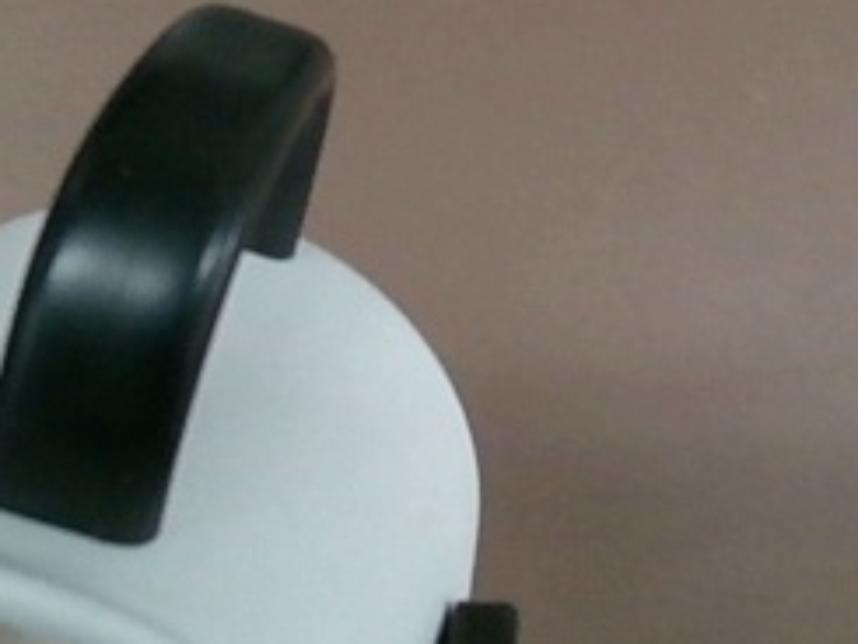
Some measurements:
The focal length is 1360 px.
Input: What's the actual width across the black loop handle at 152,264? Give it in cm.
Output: 1.6 cm
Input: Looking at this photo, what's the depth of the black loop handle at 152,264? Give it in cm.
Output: 10.9 cm
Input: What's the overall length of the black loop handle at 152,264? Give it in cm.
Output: 5.0 cm
